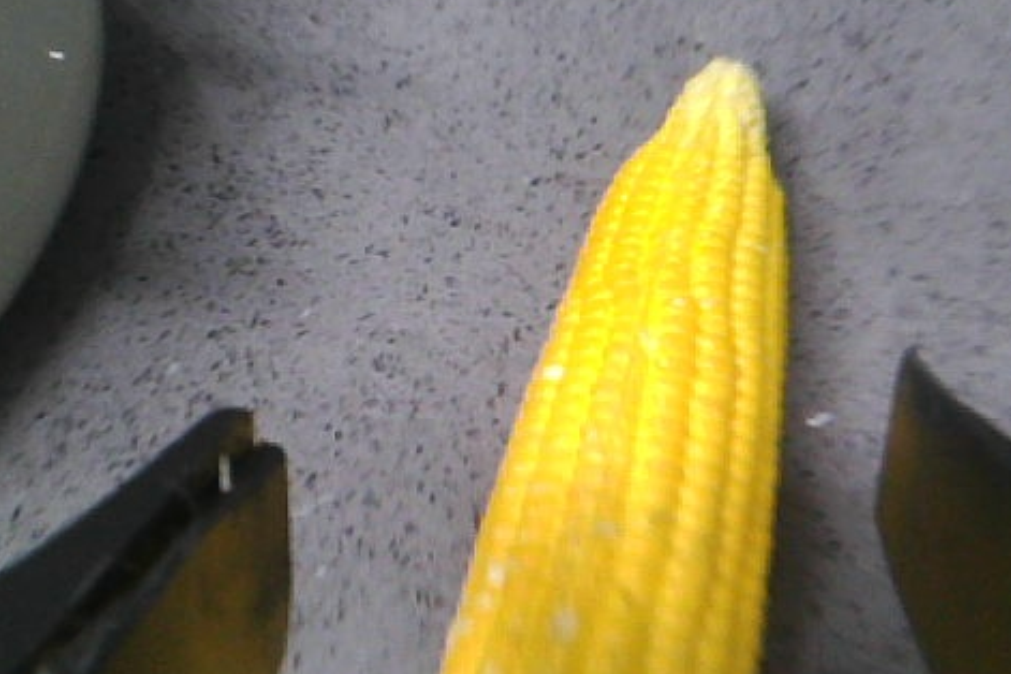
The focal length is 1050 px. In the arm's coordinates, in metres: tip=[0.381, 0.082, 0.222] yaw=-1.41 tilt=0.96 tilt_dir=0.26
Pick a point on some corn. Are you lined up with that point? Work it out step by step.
Corn: at (636, 451)
Where the gripper would land, going straight down: (637, 603)
Gap right in the image ≈ 0.001 m
Gap up in the image ≈ 0.024 m
Image right, in the arm's axes = (cos(yaw), sin(yaw)) = (cos(-1.41), sin(-1.41)) = (0.160, -0.987)
Image up, in the arm's axes = (-sin(yaw), cos(yaw)) = (0.987, 0.160)
Move = gap right · image right + gap up · image up = 0.001 · (0.160, -0.987) + 0.024 · (0.987, 0.160) = (0.024, 0.003) m
Target = tip + move = (0.381, 0.082) + (0.024, 0.003) = (0.405, 0.085) m
Distance to move = √(0.024² + 0.003²) = 0.024 m
Lined up (within 0.02 m)? 0.024 ≥ 0.02, so no
